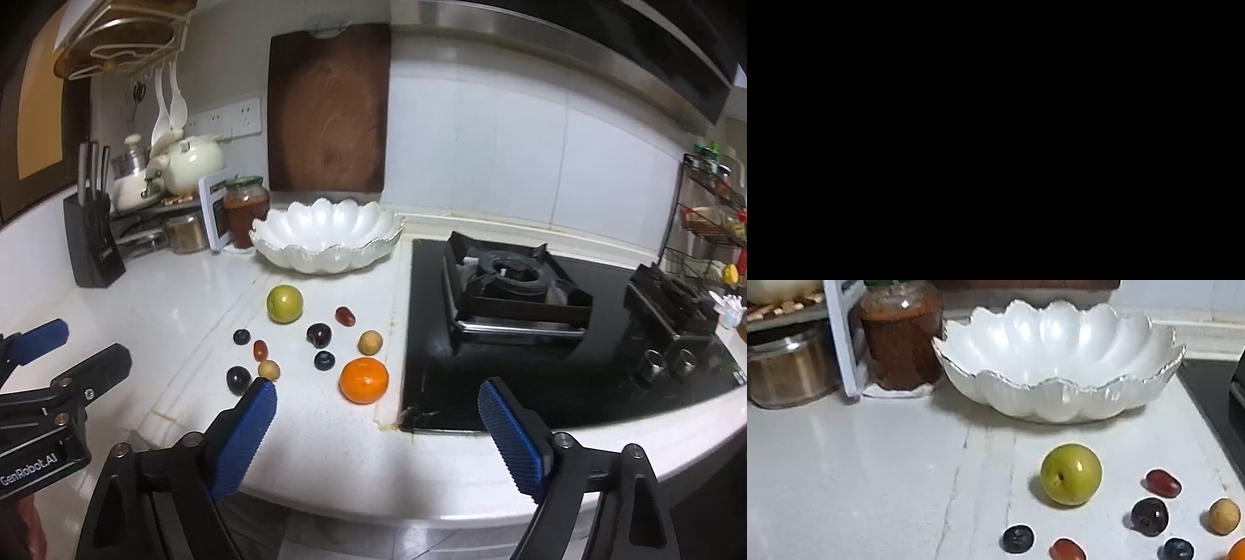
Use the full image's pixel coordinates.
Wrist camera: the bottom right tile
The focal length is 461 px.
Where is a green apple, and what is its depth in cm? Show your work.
Pixel: (1071, 475)
Endpoints: (1071, 443), (1071, 507)
Size in the image = 507 − 443 = 64 px
True size ≈ 4.9 cm
Distance from the camera = focal length × true size ÷ size in the image = 461 × 4.9 ÷ 64 = 35.3 cm
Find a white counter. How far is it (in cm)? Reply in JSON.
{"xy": [763, 555], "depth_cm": 32.4}
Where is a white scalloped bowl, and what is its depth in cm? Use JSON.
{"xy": [1058, 365], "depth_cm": 59.0}
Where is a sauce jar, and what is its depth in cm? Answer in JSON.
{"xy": [901, 328], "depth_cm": 50.1}
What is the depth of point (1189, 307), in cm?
62.8
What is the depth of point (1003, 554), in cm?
32.5
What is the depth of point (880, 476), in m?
0.41
